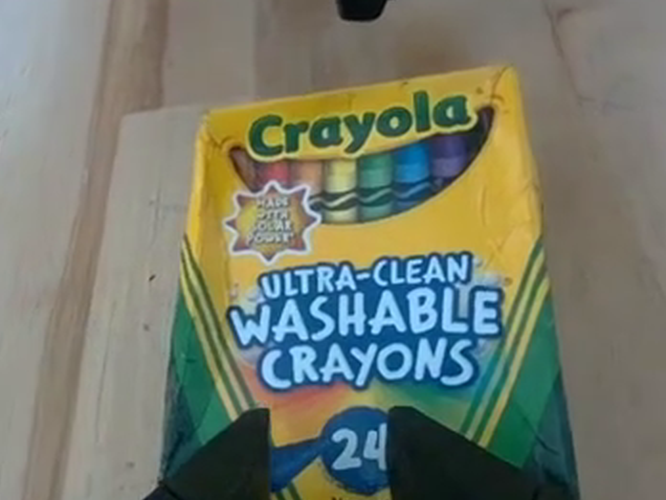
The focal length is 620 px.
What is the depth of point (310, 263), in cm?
13.0
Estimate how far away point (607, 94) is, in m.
0.163
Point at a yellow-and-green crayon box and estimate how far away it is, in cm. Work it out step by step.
Pixel: (368, 295)
Endpoints: (171, 351), (550, 301)
Size in pixels = sqrt((550 - 171)^2 + (351 - 301)^2) = 382 px
Physical size: about 7.3 cm
Depth = focal length * physical size / size in pixels = 620 * 7.3 / 382 = 11.8 cm
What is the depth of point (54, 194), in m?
0.187
